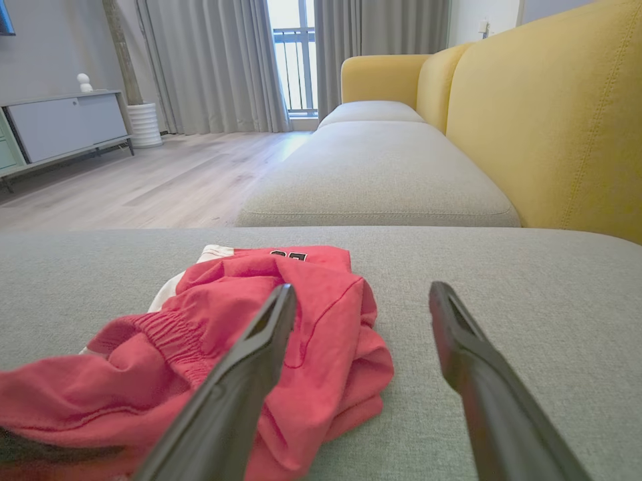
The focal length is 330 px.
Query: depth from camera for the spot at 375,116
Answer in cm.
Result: about 170.4 cm
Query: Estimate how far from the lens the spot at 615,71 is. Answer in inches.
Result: about 16.8 in
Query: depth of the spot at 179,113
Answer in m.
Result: about 3.838 m
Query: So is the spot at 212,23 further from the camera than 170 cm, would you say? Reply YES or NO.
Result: YES
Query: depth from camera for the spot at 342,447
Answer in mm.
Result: about 170 mm
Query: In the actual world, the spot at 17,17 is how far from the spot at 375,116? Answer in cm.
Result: about 255.6 cm
